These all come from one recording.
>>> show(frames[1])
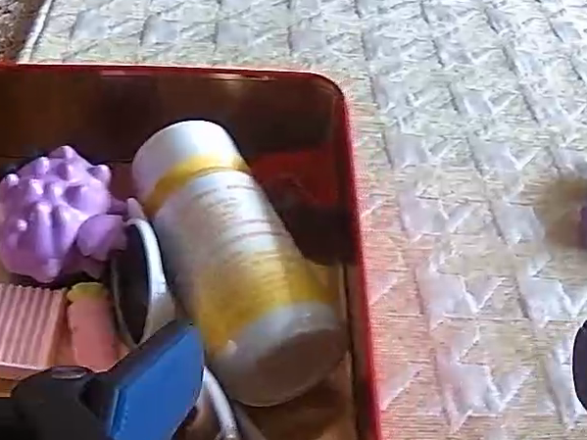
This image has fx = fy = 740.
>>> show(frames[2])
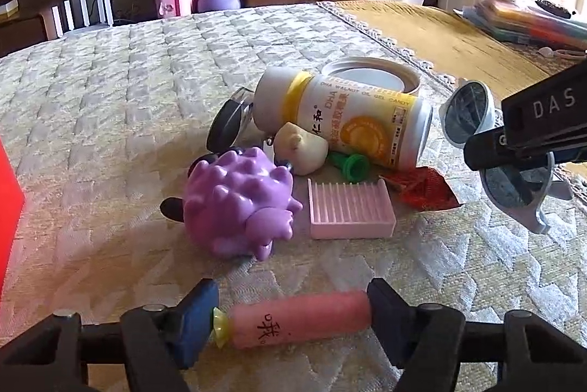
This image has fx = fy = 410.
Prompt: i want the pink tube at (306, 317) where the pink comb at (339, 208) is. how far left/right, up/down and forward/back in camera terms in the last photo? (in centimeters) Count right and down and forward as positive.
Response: [+1.9, -3.7, +6.6]

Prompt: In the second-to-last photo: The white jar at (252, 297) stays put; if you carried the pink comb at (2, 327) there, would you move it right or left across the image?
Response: right

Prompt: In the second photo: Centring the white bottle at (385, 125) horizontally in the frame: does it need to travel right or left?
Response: left

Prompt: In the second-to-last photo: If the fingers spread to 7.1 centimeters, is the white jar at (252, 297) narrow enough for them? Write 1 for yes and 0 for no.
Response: 1

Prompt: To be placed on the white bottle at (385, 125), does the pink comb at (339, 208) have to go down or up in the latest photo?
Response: up

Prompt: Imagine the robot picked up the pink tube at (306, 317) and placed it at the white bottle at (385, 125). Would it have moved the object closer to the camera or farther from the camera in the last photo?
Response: farther

